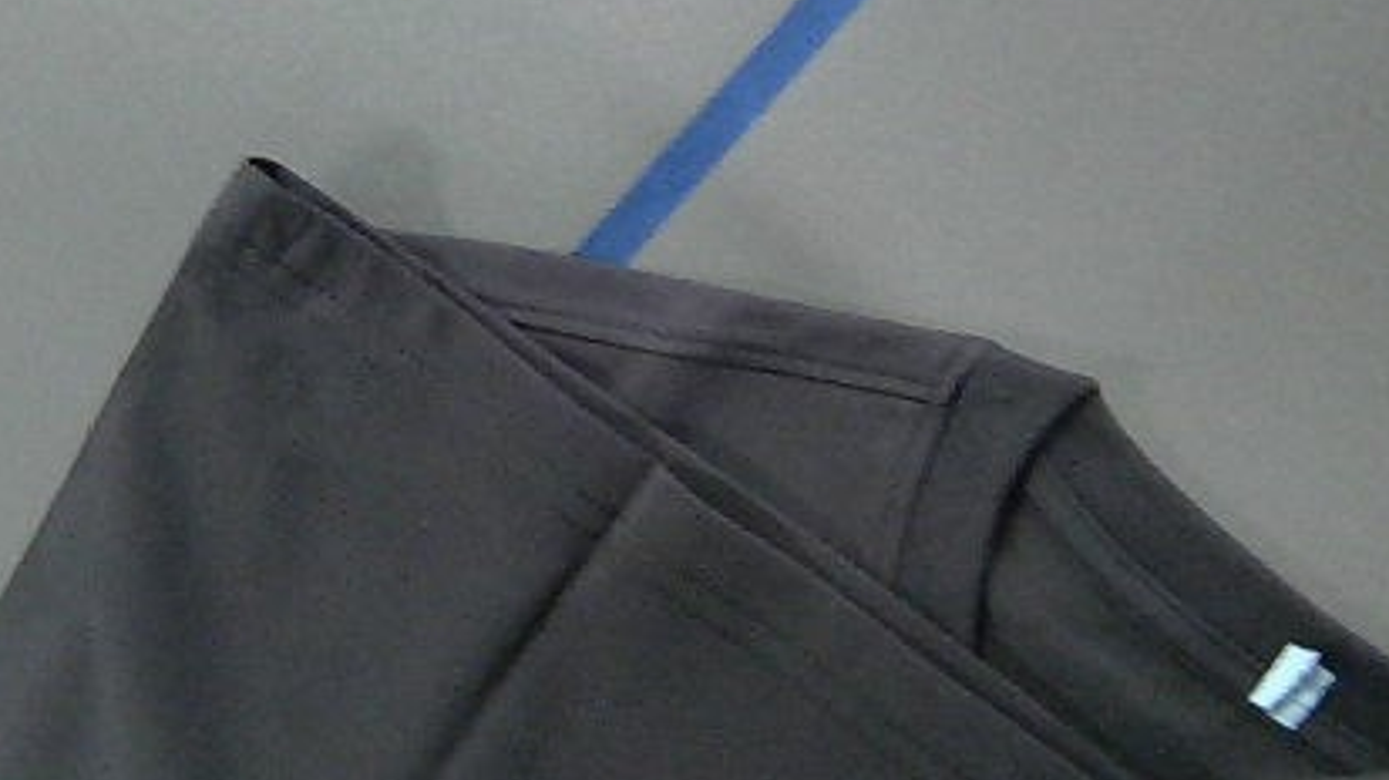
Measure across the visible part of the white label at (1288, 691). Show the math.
True size ≈ 1.5 cm
Endpoints: (1268, 718), (1321, 652)
Size in the image = √((1321 - 1268)² + (718 - 652)²) = 85 px
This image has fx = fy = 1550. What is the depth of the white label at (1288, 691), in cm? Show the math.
Depth = focal length × true size / size in the image = 1550 × 1.5 / 85 = 27.4 cm
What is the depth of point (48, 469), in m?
0.338
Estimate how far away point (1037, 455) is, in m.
0.287
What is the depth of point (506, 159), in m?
0.315
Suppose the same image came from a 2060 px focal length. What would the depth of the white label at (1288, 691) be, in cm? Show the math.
Depth = focal length × true size / size in the image = 2060 × 1.5 / 85 = 36.4 cm
